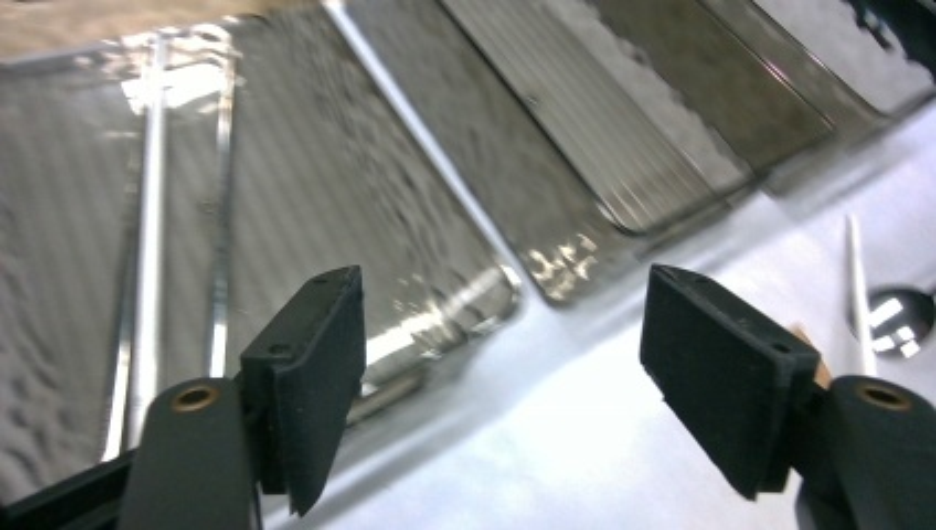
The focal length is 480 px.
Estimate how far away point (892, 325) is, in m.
0.28
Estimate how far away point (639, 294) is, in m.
0.26
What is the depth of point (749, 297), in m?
0.27
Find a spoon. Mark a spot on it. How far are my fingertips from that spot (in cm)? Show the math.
Where the fingertips would meet: at (508, 297), depth ≈ 11.4 cm
Spoon: at (901, 319), depth ≈ 27.9 cm
Forward = object depth - fingertip depth = 27.9 - 11.4 = 16.5 cm
Right of the fingertips ≈ 24.5 cm
Down from the fingertips ≈ 2.4 cm
Distance = √(forward² + right² + down²) = √(16.5² + 24.5² + 2.4²) = 29.6 cm
